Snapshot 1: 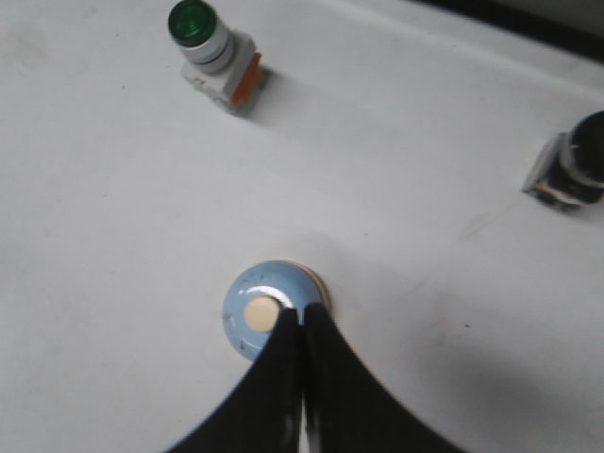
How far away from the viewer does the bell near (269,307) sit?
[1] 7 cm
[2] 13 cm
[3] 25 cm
3
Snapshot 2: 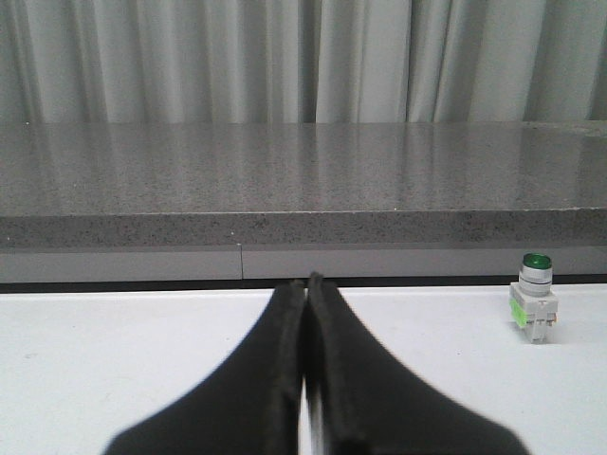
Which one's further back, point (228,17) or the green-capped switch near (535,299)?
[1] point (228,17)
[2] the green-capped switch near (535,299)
1
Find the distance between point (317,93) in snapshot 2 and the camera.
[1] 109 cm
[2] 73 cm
1
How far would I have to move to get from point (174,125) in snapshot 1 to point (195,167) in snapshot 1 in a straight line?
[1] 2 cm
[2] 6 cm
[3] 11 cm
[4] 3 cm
4
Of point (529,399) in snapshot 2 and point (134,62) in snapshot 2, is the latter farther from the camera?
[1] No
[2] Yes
2
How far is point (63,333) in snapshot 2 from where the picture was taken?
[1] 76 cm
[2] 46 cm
2
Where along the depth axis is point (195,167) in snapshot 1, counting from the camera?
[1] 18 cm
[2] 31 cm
2
